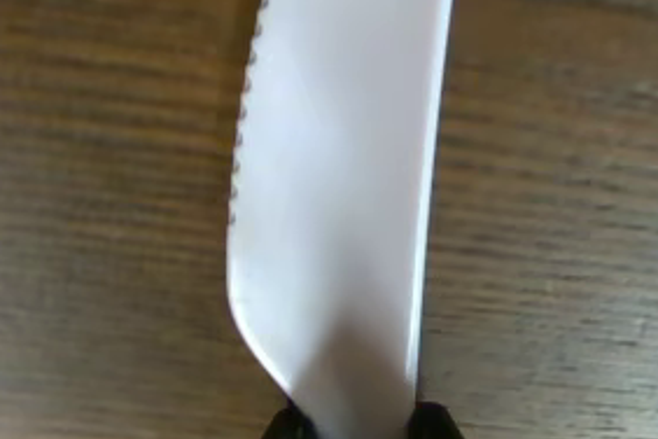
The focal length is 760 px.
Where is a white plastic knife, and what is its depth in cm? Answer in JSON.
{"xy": [337, 124], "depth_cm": 8.1}
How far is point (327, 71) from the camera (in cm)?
8.0
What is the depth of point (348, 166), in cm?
8.3
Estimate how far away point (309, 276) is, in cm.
8.7
